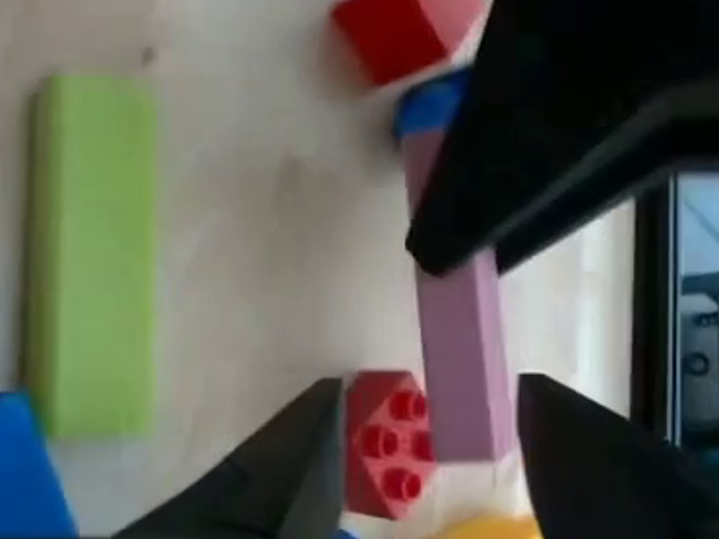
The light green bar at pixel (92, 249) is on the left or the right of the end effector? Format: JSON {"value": "left"}
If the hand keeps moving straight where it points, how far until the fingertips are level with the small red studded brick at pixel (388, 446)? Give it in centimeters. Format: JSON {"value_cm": 5.8}
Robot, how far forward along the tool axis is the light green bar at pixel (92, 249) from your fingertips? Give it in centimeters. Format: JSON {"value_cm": 2.7}
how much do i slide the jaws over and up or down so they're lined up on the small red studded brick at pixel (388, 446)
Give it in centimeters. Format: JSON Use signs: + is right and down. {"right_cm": -0.3, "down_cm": 5.0}
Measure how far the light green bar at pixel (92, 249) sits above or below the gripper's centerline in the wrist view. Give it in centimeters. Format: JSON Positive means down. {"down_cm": -1.9}
